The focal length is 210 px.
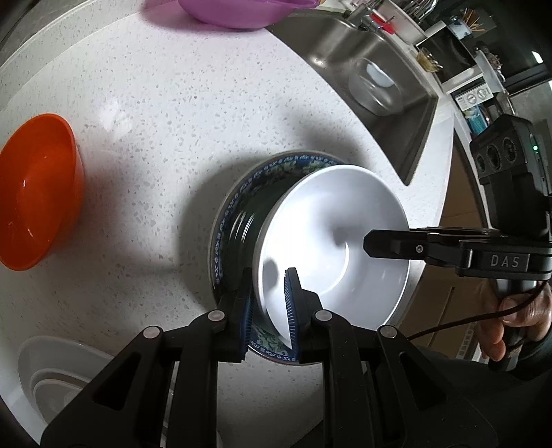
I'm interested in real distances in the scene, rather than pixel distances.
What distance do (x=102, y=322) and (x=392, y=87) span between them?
1.024 metres

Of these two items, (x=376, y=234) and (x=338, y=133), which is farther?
(x=338, y=133)

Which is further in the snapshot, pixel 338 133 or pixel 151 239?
pixel 338 133

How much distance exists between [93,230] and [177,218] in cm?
6.8

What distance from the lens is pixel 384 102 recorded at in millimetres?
635

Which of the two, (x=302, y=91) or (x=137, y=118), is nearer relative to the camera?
(x=137, y=118)

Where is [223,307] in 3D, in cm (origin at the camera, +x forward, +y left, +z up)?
(8.2, 2.0, -3.5)

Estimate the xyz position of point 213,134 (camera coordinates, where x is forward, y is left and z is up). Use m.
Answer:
(0.156, 0.047, 0.073)

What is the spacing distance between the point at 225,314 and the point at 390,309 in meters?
0.103

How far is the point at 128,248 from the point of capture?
0.122 m

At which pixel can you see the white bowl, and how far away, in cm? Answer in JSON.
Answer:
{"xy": [331, 234], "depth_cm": 13.7}

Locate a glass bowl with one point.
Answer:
[375,86]

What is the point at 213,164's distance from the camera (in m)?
0.154

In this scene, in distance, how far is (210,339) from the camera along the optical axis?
0.206 ft

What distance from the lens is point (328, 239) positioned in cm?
13.7

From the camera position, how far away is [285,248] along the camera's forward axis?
12.7 cm

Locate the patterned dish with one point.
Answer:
(234, 192)

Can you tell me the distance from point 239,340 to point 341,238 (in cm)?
9.9

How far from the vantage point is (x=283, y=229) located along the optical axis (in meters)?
0.126

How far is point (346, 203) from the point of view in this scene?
0.421ft
